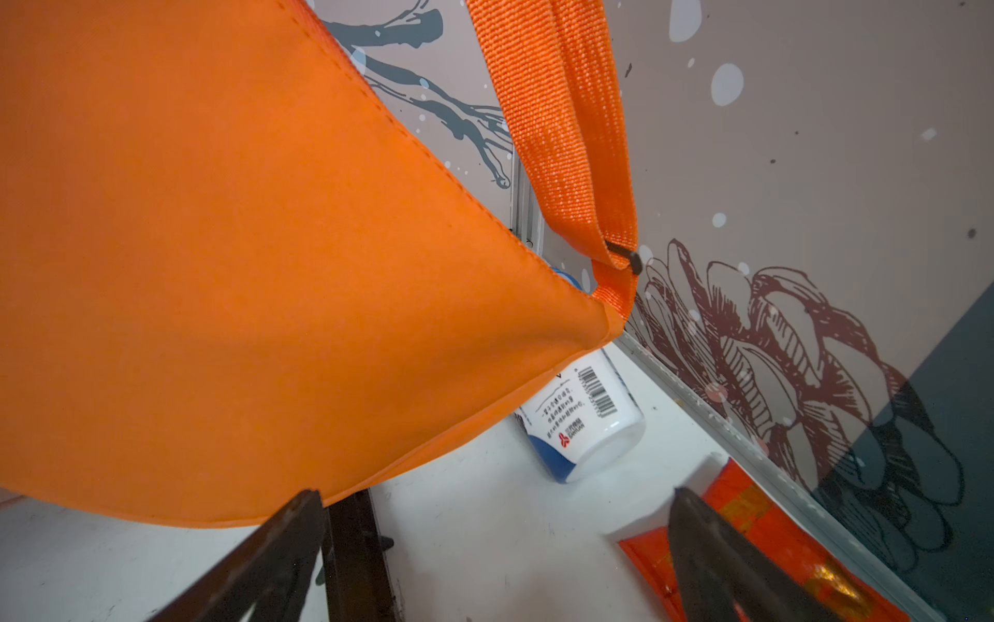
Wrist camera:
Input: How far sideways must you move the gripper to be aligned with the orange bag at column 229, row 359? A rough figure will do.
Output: About 8cm left, I think.
